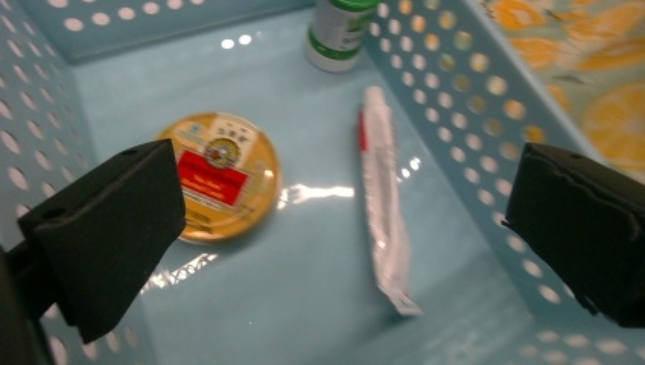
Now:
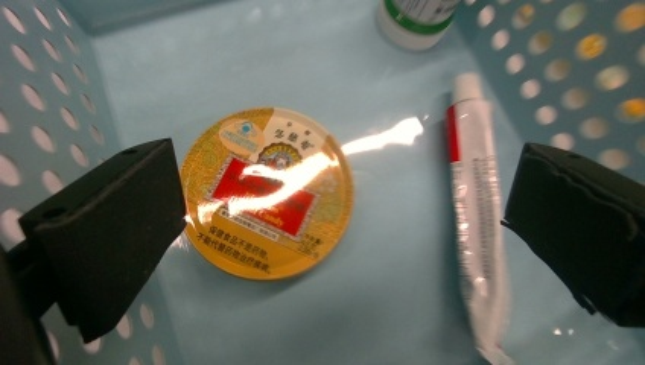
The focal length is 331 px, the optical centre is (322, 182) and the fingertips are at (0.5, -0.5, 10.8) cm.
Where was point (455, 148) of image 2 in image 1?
[363, 141]
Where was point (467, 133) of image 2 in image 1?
[372, 129]
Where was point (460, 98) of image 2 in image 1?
[366, 104]
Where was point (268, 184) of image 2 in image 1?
[212, 168]
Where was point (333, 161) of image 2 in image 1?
[264, 151]
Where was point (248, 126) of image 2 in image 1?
[197, 127]
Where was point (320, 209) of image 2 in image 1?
[253, 185]
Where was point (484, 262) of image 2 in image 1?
[384, 223]
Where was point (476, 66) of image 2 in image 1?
[385, 82]
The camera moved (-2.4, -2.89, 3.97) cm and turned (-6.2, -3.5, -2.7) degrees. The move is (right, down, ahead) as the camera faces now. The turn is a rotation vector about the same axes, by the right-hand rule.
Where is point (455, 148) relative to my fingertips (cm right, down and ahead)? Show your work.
Same point in image 1: (363, 141)
Lens distortion: small
With the camera's turn undone = (363, 141) rotated by (6.2, 3.5, 2.7) degrees = (388, 106)
Parallax in x = 388 - 455 = -67 px
Pixels from centre = 388 - 322 = 66 px
Depth = (focal length * move right - pixels from centre * move ahead) / parallax = (331 * (-2.4) - 66 * 3.97) / (-67) = (-794.4 - 262.02) / (-67) = -1056.42 / (-67) = 15.8 cm
Right of the camera = (x - centre x) * depth / focal length = (455 - 322) * 15.8 / 331 = 6.3 cm
Down from the camera = (y - centre y) * depth / focal length = (148 - 182) * 15.8 / 331 = -1.6 cm
Offset = (right, down, depth) - fingertips = (6.3, -1.6, 15.8) - (0.5, -0.5, 10.8) = (5.8, -1.1, 5.0) cm
If I closed now, would that point be between the fingertips? no
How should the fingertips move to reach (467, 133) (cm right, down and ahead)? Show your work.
Same point in image 1: (372, 129)
Lens distortion: small
With the camera's turn undone = (372, 129) rotated by (6.2, 3.5, 2.7) degrees = (398, 94)
Parallax in x = 398 - 467 = -69 px
Pixels from centre = 398 - 322 = 76 px
Depth = (focal length * move right - pixels from centre * move ahead) / parallax = (331 * (-2.4) - 76 * 3.97) / (-69) = (-794.4 - 301.72) / (-69) = -1096.12 / (-69) = 15.9 cm
Right of the camera = (x - centre x) * depth / focal length = (467 - 322) * 15.9 / 331 = 7.0 cm
Down from the camera = (y - centre y) * depth / focal length = (133 - 182) * 15.9 / 331 = -2.4 cm
Offset = (right, down, depth) - fingertips = (7.0, -2.4, 15.9) - (0.5, -0.5, 10.8) = (6.5, -1.9, 5.1) cm
If I closed now, would that point be between the fingertips? no
